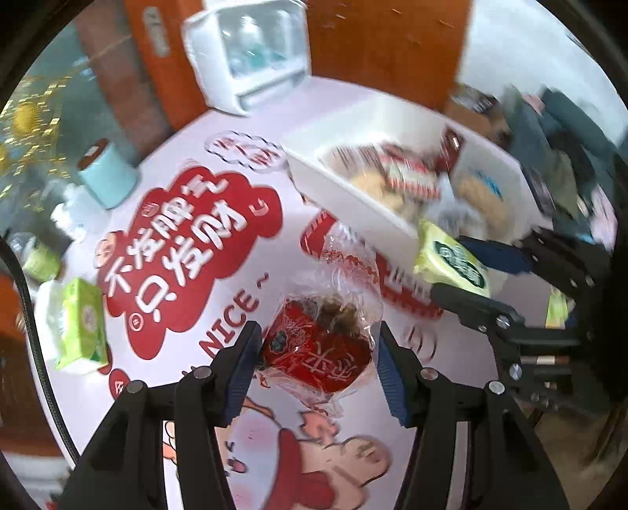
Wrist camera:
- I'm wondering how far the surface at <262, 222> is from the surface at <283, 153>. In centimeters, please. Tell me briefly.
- The distance separating the surface at <283, 153> and the surface at <262, 222> is roughly 16 centimeters.
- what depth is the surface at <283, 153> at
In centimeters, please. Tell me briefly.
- The surface at <283, 153> has a depth from the camera of 41 centimeters.
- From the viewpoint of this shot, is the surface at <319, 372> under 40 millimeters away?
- no
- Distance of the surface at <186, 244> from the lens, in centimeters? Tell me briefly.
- Along the camera's viewing axis, the surface at <186, 244> is 33 centimeters out.
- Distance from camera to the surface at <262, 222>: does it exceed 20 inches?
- no
